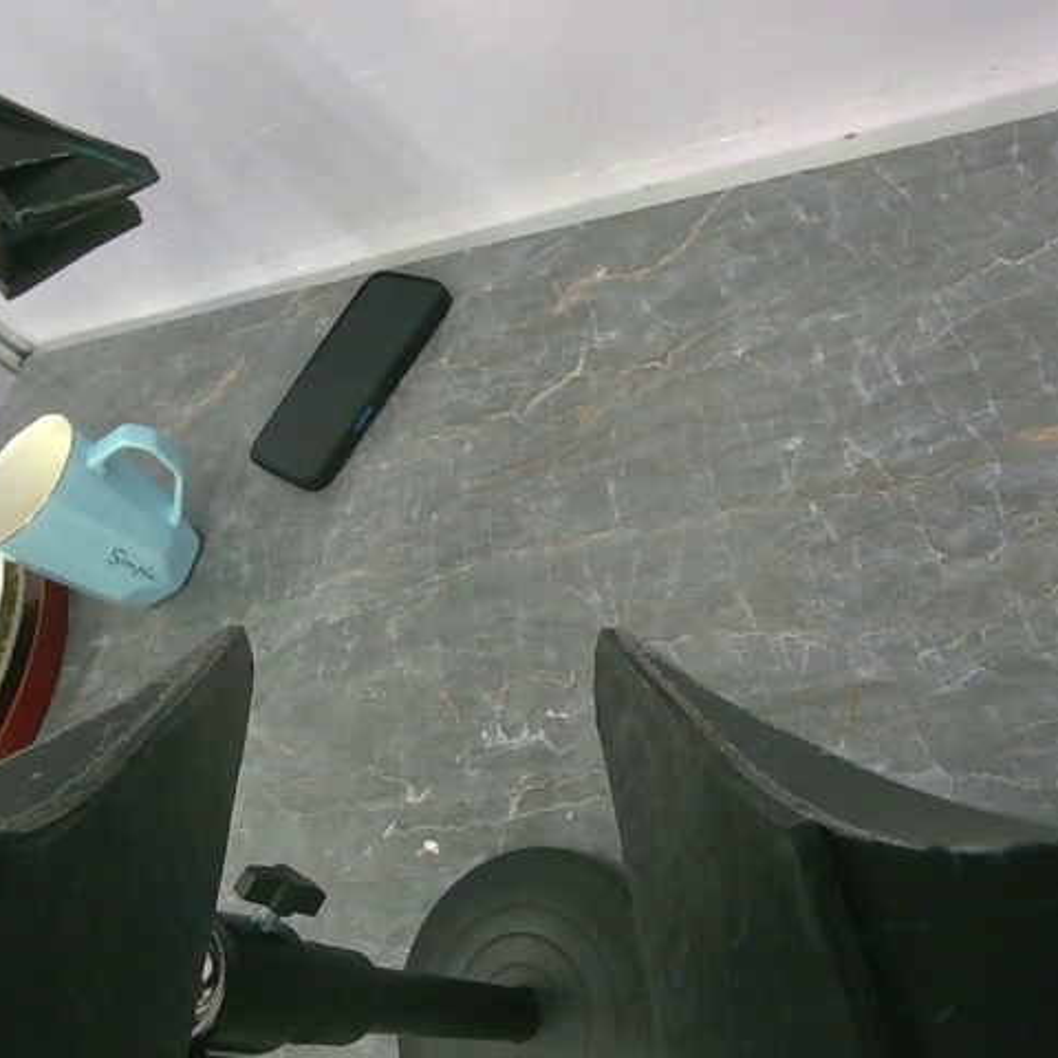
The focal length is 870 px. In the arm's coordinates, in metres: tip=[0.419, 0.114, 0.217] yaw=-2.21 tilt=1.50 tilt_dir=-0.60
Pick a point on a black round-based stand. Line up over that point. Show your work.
Black round-based stand: pixel (538, 920)
Spot straight below the gripper: (732, 889)
Gap right in the picture ≈ -0.066 m
Gap up in the picture ≈ -0.004 m
Picture right, in the arm's axes = (cos(yaw), sin(yaw)) = (cos(-2.21), sin(-2.21)) = (-0.597, -0.803)
Picture up, in the arm's axes = (-sin(yaw), cos(yaw)) = (0.803, -0.597)
Move = gap right × picture right + gap up × picture up = -0.066 × (-0.597, -0.803) + (-0.004) × (0.803, -0.597) = (0.036, 0.055) m
Target = tip + move = (0.419, 0.114) + (0.036, 0.055) = (0.455, 0.169) m
Distance to move = √(0.036² + 0.055²) = 0.066 m
Lined up already (within 0.02 m)? 0.066 ≥ 0.02, so no
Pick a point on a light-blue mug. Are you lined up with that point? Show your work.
Light-blue mug: pixel (69, 508)
Spot straight below the gripper: (732, 889)
Gap right in the picture ≈ -0.277 m
Gap up in the picture ≈ 0.207 m
Picture right, in the arm's axes = (cos(yaw), sin(yaw)) = (cos(-2.21), sin(-2.21)) = (-0.597, -0.803)
Picture up, in the arm's axes = (-sin(yaw), cos(yaw)) = (0.803, -0.597)
Move = gap right × picture right + gap up × picture up = -0.277 × (-0.597, -0.803) + 0.207 × (0.803, -0.597) = (0.332, 0.099) m
Target = tip + move = (0.419, 0.114) + (0.332, 0.099) = (0.751, 0.213) m
Distance to move = √(0.332² + 0.099²) = 0.346 m
Lined up (within 0.02 m)? 0.346 ≥ 0.02, so no
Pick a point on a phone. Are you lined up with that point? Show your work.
Phone: pixel (362, 358)
Spot straight below the gripper: (732, 889)
Gap right in the picture ≈ -0.152 m
Gap up in the picture ≈ 0.325 m
Picture right, in the arm's axes = (cos(yaw), sin(yaw)) = (cos(-2.21), sin(-2.21)) = (-0.597, -0.803)
Picture up, in the arm's axes = (-sin(yaw), cos(yaw)) = (0.803, -0.597)
Move = gap right × picture right + gap up × picture up = -0.152 × (-0.597, -0.803) + 0.325 × (0.803, -0.597) = (0.352, -0.072) m
Target = tip + move = (0.419, 0.114) + (0.352, -0.072) = (0.771, 0.042) m
Distance to move = √(0.352² + (-0.072)²) = 0.359 m
Lined up (within 0.02 m)? 0.359 ≥ 0.02, so no
